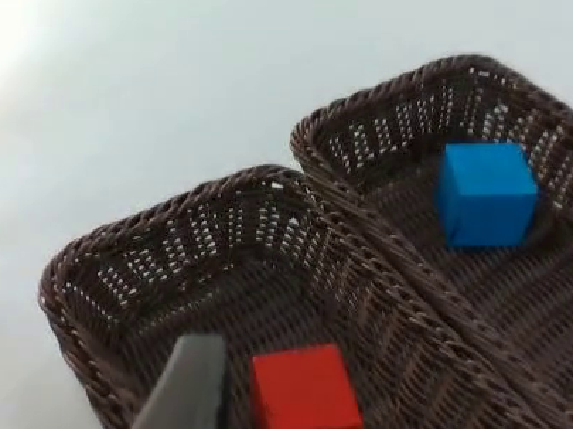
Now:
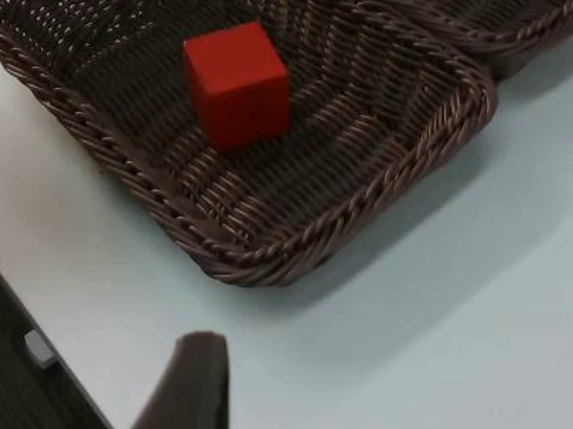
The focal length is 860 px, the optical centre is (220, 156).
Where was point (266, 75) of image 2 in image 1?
[339, 424]
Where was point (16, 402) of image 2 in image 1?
out of view
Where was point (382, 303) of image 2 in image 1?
out of view
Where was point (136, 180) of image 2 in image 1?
out of view
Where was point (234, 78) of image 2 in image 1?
[302, 420]
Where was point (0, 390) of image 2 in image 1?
out of view
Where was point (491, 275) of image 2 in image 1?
out of view
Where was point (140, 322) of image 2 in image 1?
out of view
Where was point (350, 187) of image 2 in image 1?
out of view
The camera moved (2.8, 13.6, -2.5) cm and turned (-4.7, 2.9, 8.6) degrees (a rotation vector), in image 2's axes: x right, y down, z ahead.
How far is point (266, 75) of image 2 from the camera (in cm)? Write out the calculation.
Match in image 1: (339, 424)
Lens distortion: small
With the camera's turn undone = (339, 424) rotated by (4.7, -2.9, -8.6) degrees = (325, 330)
Disparity in y = 330 - 75 = 255 px
Pixels from centre = 330 - 156 = 174 px
Depth = (focal length * move down - pixels from centre * move ahead) / disparity = (860 * 13.6 - 174 * (-2.5)) / 255 = (11696 - (-435)) / 255 = 12131 / 255 = 47.6 cm
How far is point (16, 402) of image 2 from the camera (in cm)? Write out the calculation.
Match in image 1: out of view, so can't triangulate
Depth by eye: about 121.5 cm
